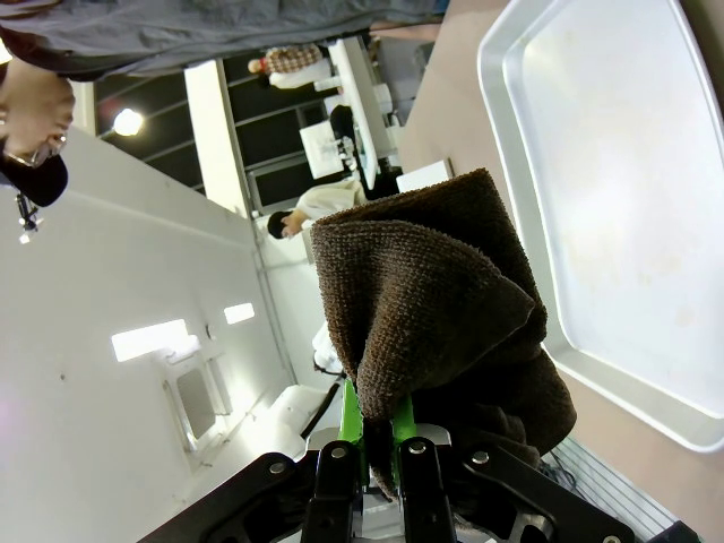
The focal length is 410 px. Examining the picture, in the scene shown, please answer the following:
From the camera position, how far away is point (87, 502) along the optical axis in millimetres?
1549

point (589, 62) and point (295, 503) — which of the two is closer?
point (295, 503)

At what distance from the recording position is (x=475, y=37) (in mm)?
438

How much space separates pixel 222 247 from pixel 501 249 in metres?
5.157

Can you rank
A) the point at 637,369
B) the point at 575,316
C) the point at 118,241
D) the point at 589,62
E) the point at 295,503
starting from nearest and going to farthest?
the point at 295,503, the point at 589,62, the point at 637,369, the point at 575,316, the point at 118,241

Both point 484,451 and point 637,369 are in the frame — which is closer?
point 484,451

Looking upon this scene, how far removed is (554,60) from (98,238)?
9.354 ft

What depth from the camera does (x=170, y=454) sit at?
98.15 inches

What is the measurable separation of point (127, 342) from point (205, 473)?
122.5cm

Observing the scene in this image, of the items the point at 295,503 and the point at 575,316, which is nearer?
the point at 295,503

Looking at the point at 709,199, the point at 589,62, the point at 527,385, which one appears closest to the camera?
the point at 527,385

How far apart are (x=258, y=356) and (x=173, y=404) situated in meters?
2.327

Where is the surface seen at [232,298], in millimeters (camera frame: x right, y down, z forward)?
(-1574, 212, 4839)

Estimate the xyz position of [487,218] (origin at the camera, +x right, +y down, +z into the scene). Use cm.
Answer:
(4.1, -2.0, 13.0)

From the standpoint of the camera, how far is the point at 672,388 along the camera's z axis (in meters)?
0.247

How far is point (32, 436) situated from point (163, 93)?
6.650 metres

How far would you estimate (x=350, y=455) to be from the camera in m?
0.097

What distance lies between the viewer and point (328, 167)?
5639mm

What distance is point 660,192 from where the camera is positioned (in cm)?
22.8

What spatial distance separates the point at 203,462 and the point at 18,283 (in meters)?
2.011

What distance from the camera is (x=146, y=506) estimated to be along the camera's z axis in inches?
78.70

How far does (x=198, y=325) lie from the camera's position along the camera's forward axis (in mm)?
3688

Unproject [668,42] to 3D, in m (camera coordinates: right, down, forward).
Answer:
(0.184, -0.143, 0.167)
